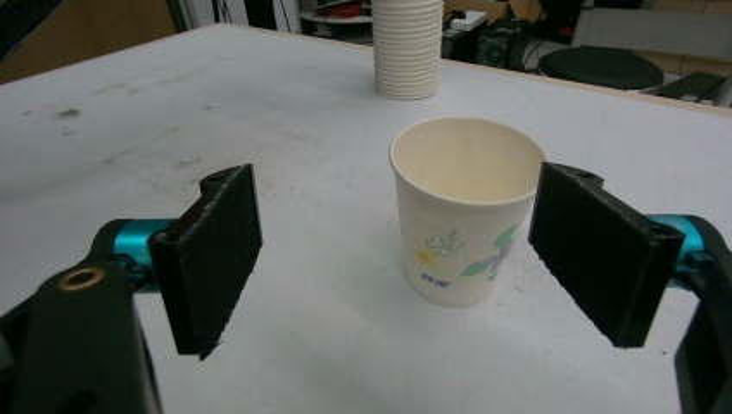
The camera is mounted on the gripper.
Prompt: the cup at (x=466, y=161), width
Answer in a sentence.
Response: To fit around the cup at (x=466, y=161), the fingers should spread 5.6 cm.

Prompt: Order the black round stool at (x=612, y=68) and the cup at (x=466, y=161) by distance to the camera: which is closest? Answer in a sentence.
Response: Of the black round stool at (x=612, y=68) and the cup at (x=466, y=161), nearest the camera position is the cup.

